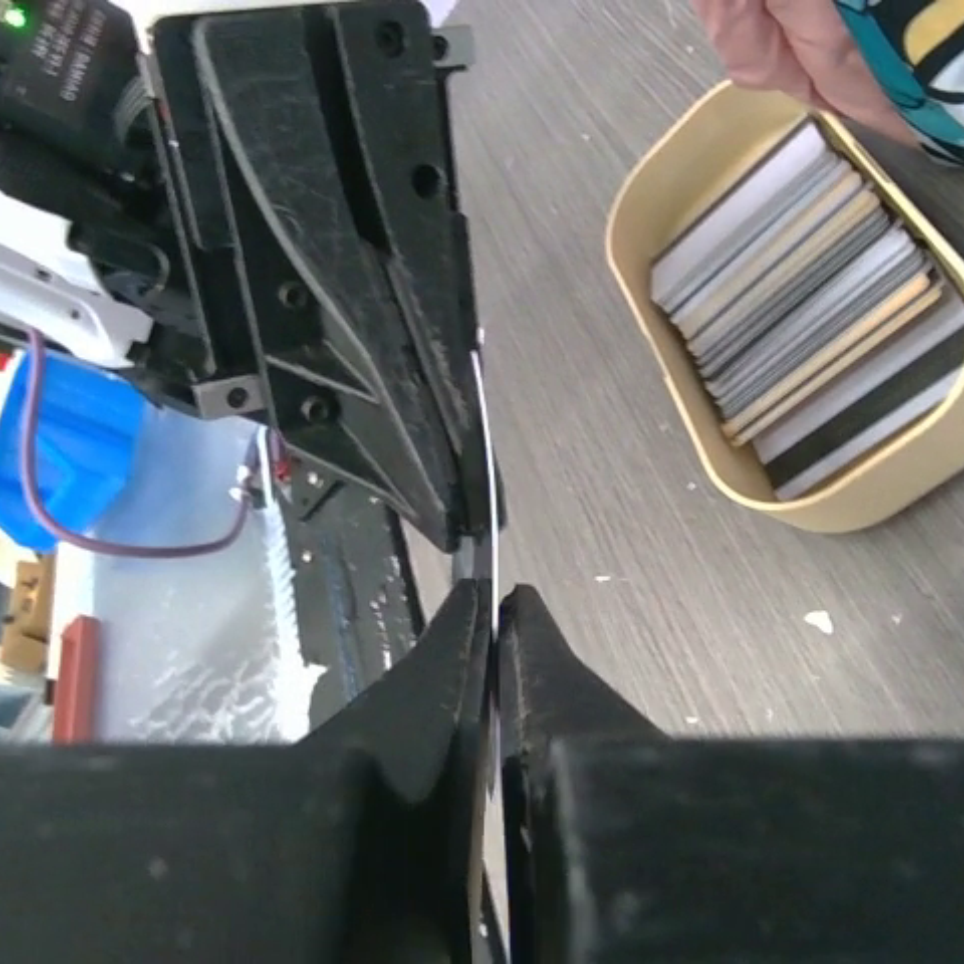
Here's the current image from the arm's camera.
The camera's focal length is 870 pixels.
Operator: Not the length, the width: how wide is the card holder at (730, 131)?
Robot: About 10.3 centimeters across.
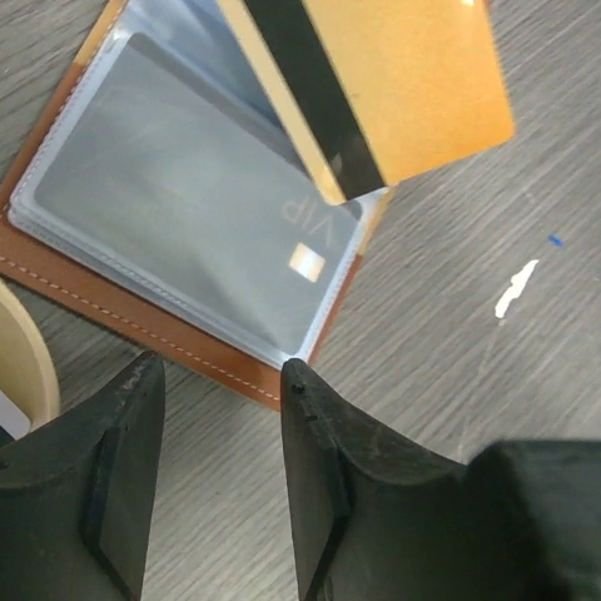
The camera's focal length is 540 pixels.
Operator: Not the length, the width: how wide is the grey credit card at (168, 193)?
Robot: About 6.0 centimeters across.
